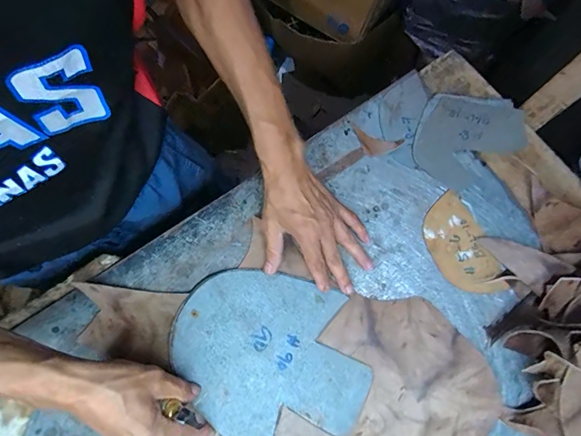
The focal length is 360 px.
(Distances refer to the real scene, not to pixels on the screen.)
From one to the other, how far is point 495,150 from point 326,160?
0.718ft

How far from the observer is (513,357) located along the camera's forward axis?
0.41 metres

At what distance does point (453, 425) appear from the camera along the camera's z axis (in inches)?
15.60

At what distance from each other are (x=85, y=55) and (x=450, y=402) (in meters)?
0.48

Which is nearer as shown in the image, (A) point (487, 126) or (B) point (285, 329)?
(B) point (285, 329)

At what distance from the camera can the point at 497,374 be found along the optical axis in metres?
0.41

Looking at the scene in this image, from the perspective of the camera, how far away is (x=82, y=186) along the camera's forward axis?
374 mm

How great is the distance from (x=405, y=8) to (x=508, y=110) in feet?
2.74

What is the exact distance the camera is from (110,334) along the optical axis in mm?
423

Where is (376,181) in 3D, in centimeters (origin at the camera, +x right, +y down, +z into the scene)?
(11.2, -4.8, 46.4)

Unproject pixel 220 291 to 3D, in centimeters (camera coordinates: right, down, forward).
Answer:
(-8.4, 8.8, 42.7)

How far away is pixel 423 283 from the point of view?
436 millimetres

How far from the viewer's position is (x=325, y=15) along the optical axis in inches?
48.30

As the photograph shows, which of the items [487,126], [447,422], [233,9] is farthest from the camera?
[487,126]

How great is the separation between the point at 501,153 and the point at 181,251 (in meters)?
0.43

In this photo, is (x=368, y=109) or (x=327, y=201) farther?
(x=368, y=109)

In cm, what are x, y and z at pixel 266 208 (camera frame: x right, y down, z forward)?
(-2.7, -1.1, 40.9)

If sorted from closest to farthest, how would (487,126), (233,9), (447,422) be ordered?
(233,9) → (447,422) → (487,126)

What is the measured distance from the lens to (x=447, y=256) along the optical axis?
1.445 ft

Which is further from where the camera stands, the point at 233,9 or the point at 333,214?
the point at 333,214

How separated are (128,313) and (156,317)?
33 mm

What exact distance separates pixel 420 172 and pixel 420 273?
130 millimetres

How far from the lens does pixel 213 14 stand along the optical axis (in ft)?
1.16
